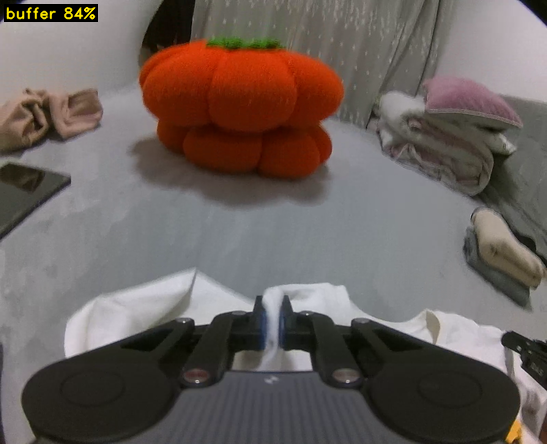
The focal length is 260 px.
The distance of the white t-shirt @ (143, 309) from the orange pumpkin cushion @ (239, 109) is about 10.4 in.
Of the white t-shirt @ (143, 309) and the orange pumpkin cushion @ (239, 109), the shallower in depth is the white t-shirt.
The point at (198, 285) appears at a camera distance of 8.1 in.
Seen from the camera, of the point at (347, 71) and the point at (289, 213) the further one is the point at (347, 71).
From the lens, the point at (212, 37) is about 68.5 in away.
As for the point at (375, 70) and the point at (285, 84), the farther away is the point at (375, 70).
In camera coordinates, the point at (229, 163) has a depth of 15.5 in.
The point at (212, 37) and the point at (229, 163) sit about 88.0 in from each other.
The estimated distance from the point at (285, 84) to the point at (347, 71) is 81.1 in.
